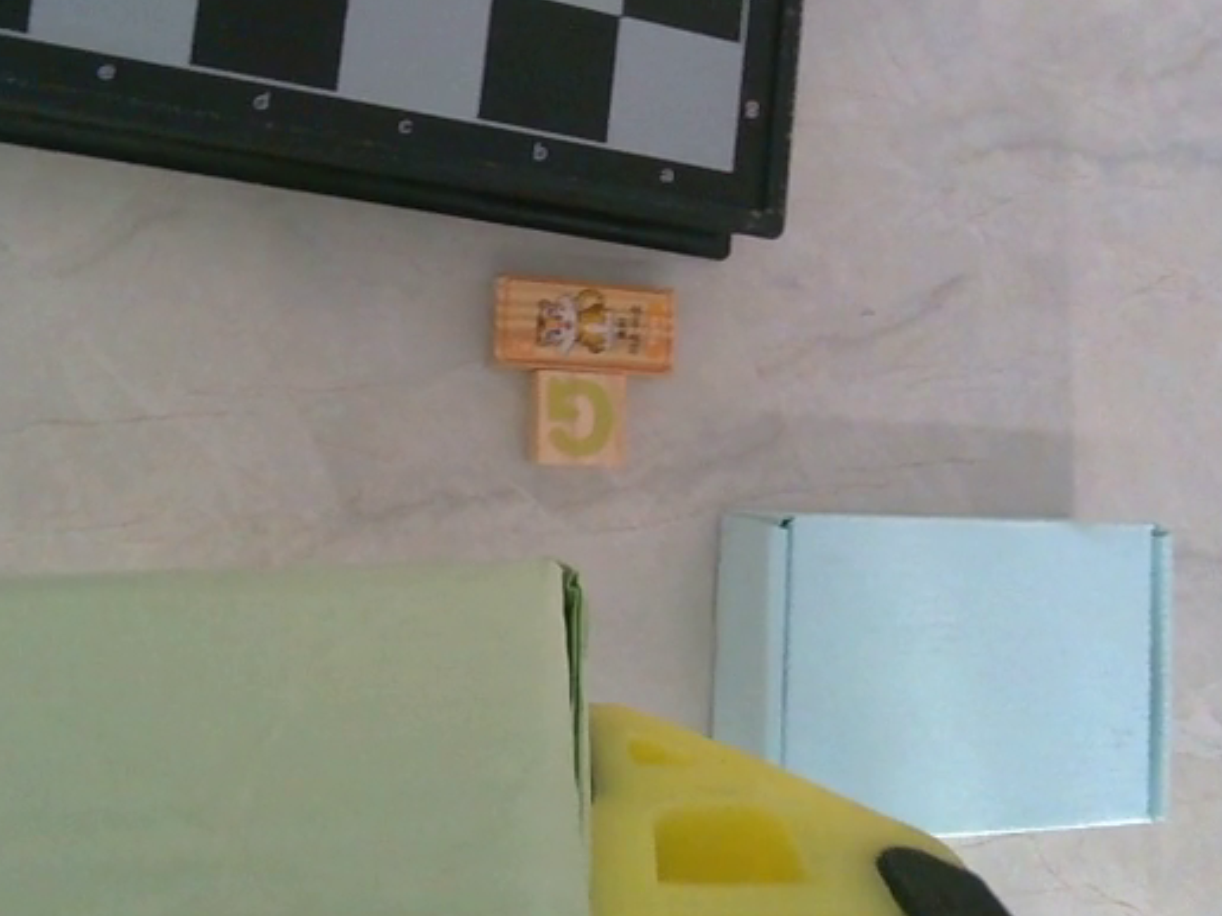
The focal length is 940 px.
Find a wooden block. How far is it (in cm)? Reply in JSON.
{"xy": [568, 326], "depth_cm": 30.1}
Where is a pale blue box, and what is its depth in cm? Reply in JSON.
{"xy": [959, 672], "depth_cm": 30.1}
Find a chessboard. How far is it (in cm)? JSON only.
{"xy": [499, 24], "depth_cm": 27.1}
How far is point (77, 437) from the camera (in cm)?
27.8
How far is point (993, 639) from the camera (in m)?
0.30
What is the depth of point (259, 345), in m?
0.29
